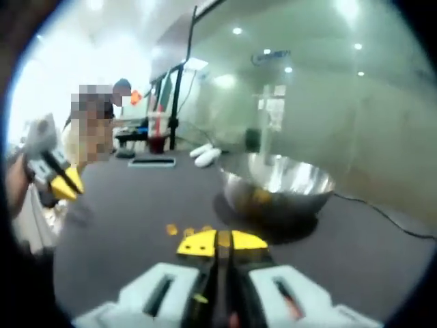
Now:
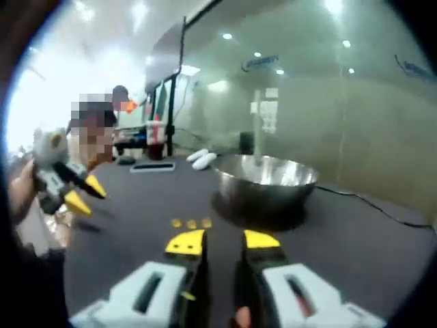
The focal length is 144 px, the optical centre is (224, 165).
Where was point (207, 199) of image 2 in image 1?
[209, 200]
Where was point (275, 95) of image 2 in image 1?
[283, 93]
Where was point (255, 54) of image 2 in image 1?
[265, 51]
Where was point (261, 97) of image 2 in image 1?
[269, 94]
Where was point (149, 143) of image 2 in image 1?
[150, 135]
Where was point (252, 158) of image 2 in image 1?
[261, 158]
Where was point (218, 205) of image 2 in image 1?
[220, 208]
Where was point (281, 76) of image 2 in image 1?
[290, 74]
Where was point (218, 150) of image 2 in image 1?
[223, 146]
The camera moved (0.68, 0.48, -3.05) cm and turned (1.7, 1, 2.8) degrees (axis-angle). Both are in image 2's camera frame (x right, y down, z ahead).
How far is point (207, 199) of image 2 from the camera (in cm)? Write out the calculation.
Match in image 1: (209, 200)
Lens distortion: small
Corrected for the turn = (209, 200) rotated by (-1.7, -1, -2.8) degrees = (208, 205)
Shift in y = 205 − 199 = 6 px, too small to triangulate
Depth ≈ 30.9 cm
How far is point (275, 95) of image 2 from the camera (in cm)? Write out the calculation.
Match in image 1: (283, 93)
Lens distortion: too large to triangulate
Depth ≈ 56.4 cm
